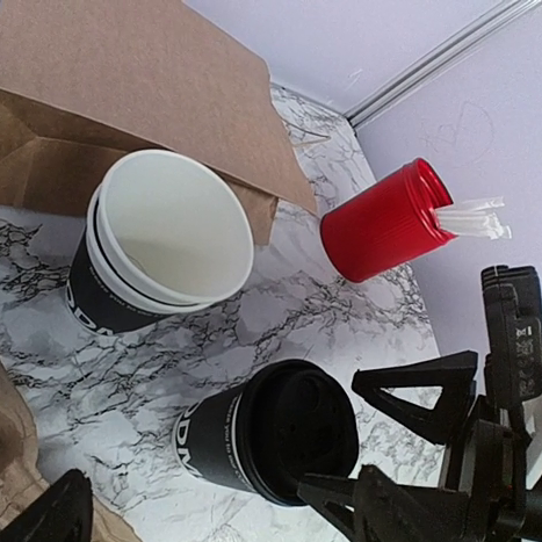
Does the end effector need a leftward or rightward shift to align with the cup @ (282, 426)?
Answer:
That's right.
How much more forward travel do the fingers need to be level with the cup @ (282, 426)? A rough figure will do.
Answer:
About 0.08 m, forward only.
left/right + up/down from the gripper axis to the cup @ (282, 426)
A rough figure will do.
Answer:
Move 0.03 m right and 0.06 m down.
